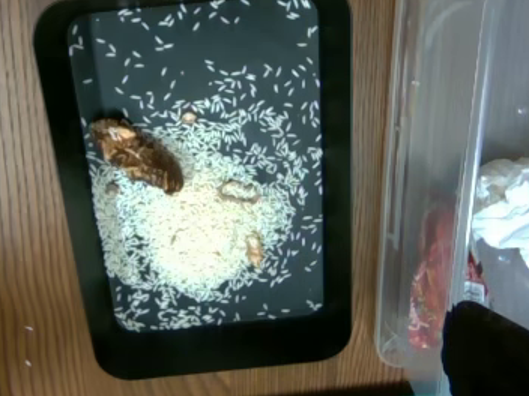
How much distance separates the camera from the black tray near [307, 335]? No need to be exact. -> It's 0.39 m away.
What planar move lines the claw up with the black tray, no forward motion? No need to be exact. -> The move is 0.08 m right and 0.24 m down.
